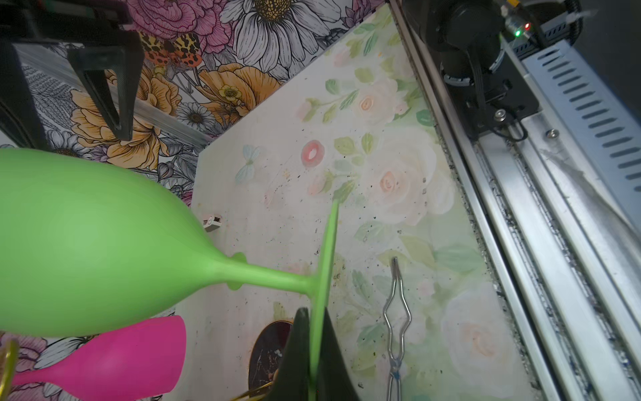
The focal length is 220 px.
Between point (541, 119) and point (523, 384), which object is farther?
point (541, 119)

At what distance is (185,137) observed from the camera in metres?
0.802

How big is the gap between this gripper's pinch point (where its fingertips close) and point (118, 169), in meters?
0.103

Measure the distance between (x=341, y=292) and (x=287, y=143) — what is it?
1.048ft

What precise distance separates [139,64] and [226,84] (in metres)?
0.526

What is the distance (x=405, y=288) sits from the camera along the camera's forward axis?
0.286m

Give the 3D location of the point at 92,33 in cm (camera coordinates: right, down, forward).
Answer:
(-15.6, -10.6, 16.0)

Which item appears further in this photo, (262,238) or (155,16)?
(155,16)

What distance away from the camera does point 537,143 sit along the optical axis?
0.813ft

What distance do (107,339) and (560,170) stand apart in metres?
0.518

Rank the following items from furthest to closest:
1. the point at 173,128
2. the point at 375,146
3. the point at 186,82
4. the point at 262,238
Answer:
the point at 173,128 > the point at 186,82 > the point at 262,238 > the point at 375,146

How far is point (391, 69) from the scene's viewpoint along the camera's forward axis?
0.398m

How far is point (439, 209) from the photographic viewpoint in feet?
0.946

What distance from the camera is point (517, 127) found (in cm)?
26.1

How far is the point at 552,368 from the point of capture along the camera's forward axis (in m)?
0.201

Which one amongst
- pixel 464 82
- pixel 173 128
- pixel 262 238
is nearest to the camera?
pixel 464 82

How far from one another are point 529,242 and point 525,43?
0.233 meters

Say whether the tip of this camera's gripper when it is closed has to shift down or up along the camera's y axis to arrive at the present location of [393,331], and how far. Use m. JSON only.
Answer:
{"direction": "down", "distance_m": 0.110}

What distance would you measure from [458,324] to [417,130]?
239mm

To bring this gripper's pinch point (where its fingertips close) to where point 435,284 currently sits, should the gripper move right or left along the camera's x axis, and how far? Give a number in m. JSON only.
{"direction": "right", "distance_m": 0.148}

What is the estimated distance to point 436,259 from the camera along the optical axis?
0.901 ft

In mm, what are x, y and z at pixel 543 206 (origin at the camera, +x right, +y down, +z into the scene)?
(241, 13, 234)

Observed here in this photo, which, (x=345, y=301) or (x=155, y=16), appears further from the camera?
(x=155, y=16)

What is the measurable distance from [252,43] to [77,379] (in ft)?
2.109

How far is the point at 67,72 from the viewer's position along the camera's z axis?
579mm

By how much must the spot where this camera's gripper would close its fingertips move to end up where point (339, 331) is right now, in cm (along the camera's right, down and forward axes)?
(4.0, 13.4, 22.7)

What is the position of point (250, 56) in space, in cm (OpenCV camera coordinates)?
(-16.4, -34.2, 60.3)
